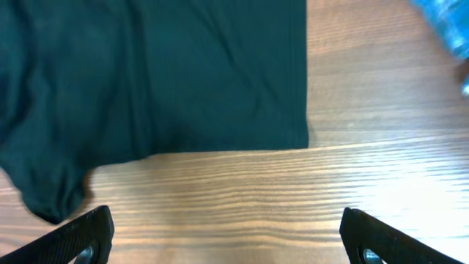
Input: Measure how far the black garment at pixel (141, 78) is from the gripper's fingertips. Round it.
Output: Something like 30 cm.
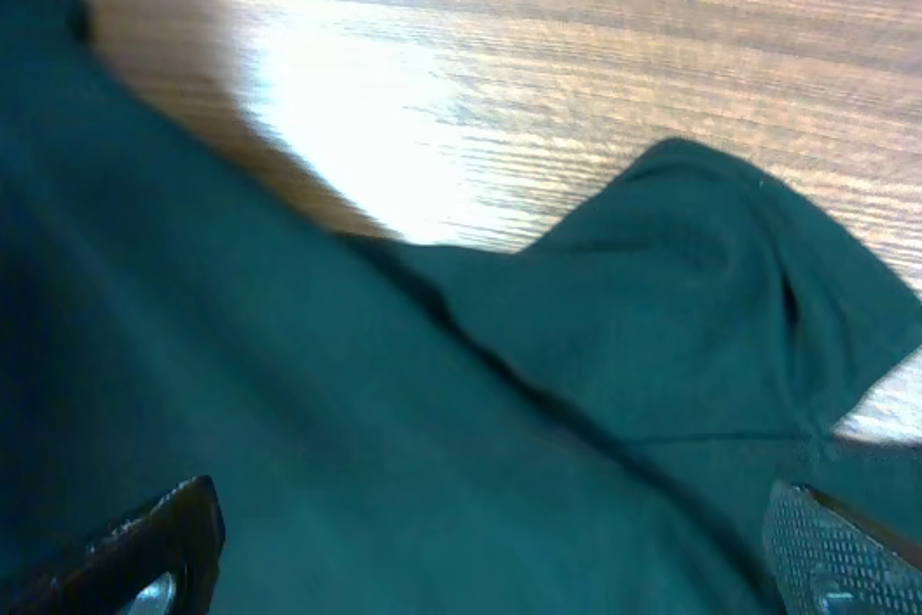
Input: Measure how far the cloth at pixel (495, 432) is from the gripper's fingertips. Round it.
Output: Something like 10 cm.
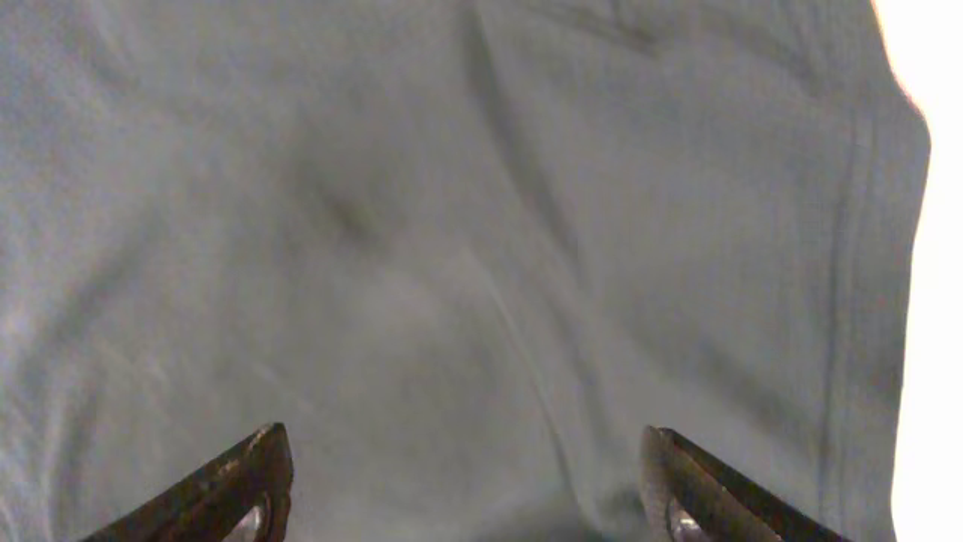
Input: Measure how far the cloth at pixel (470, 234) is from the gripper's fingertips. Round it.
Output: Something like 10 cm.
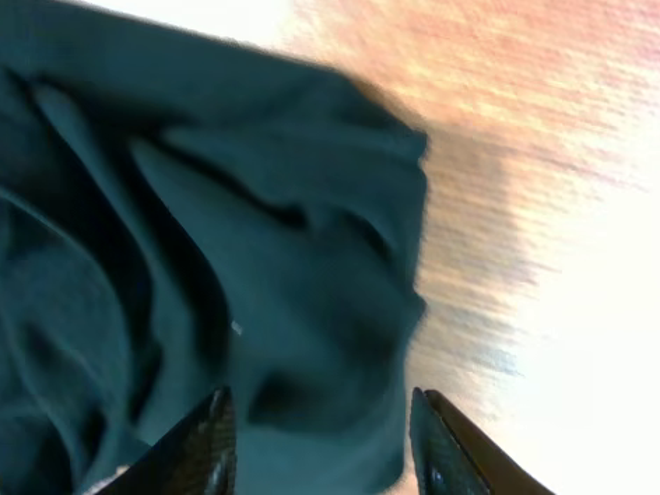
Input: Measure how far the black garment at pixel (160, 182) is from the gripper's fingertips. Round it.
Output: Something like 9 cm.
